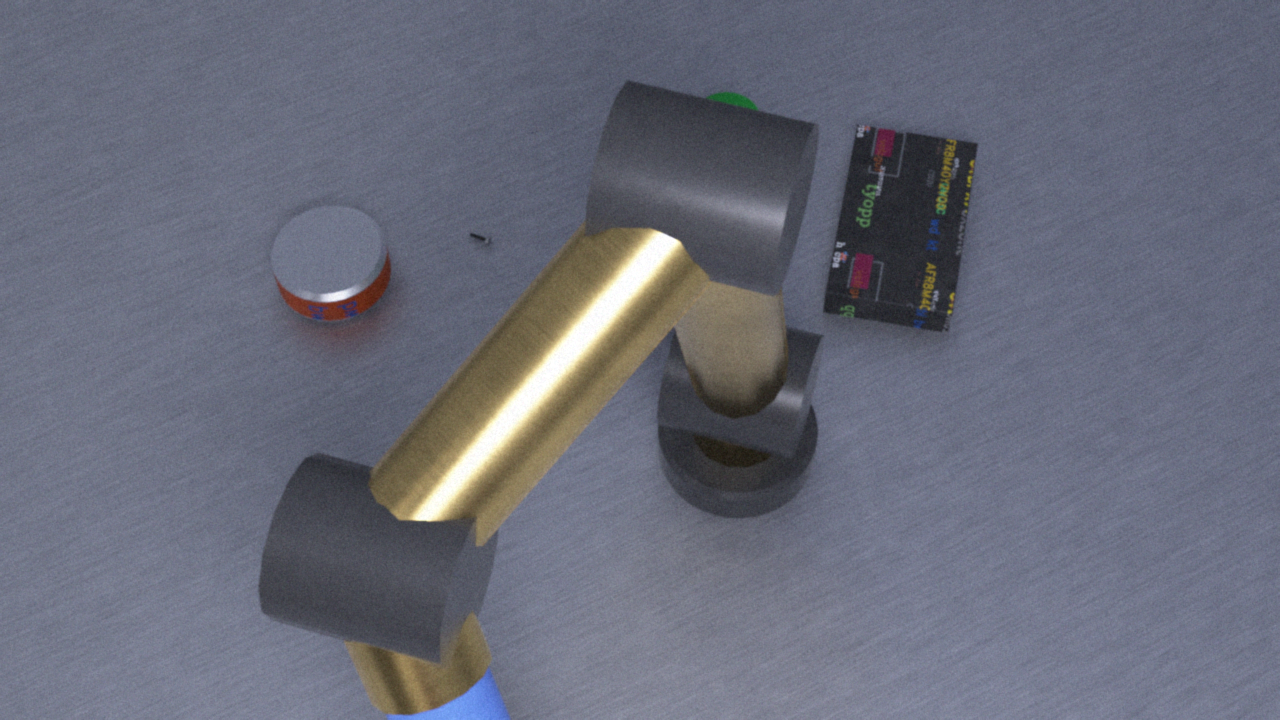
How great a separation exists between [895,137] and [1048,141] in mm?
127

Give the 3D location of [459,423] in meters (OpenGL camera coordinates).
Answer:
(-0.085, -0.030, -0.932)

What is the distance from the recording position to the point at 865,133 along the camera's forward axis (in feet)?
4.951

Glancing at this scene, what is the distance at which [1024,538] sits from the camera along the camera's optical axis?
1364 mm

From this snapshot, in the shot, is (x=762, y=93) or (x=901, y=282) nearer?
(x=901, y=282)

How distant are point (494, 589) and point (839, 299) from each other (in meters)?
0.329

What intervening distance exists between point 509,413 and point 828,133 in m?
0.682

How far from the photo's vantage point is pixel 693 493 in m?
1.359

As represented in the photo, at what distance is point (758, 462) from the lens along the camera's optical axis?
4.447 ft

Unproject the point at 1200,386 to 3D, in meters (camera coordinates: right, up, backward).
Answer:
(0.403, -0.019, -1.425)

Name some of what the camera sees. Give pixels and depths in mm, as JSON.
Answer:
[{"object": "box", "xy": [901, 229], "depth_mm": 1463}]

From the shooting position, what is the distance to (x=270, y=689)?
1.313m

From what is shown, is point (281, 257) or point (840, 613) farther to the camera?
point (281, 257)

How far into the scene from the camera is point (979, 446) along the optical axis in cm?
140.1

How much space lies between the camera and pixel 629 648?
1325 mm

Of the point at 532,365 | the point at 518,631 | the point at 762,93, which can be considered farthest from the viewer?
the point at 762,93

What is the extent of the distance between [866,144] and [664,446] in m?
0.305

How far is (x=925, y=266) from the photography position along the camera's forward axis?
1.446m
